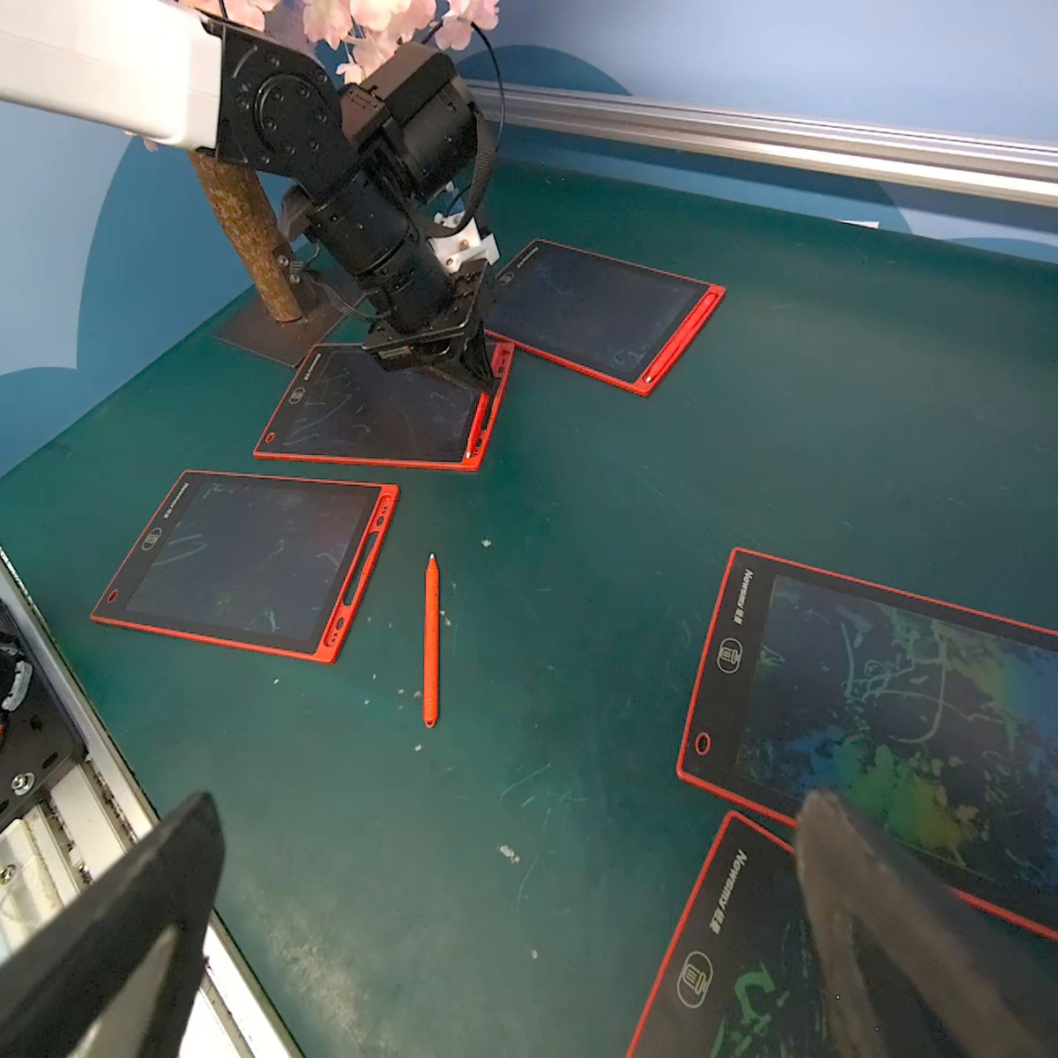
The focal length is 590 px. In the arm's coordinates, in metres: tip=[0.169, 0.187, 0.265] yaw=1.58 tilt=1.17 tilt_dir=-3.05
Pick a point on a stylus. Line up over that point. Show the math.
Stylus: pixel (433, 575)
Where the gripper would land: (603, 967)
Gap right in the picture ≈ -0.099 m
Gap up in the picture ≈ 0.216 m
Picture right, in the arm's axes = (cos(yaw), sin(yaw)) = (cos(1.58), sin(1.58)) = (-0.009, 1.000)
Picture up, in the arm's axes = (-sin(yaw), cos(yaw)) = (-1.000, -0.009)
Move = gap right × picture right + gap up × picture up = -0.099 × (-0.009, 1.000) + 0.216 × (-1.000, -0.009) = (-0.215, -0.101) m
Goal = tip + move = (0.169, 0.187) + (-0.215, -0.101) = (-0.046, 0.086) m
Length of the move = √((-0.215)² + (-0.101)²) = 0.238 m
Lined up before the move (within 0.02 m)? 0.238 ≥ 0.02, so no
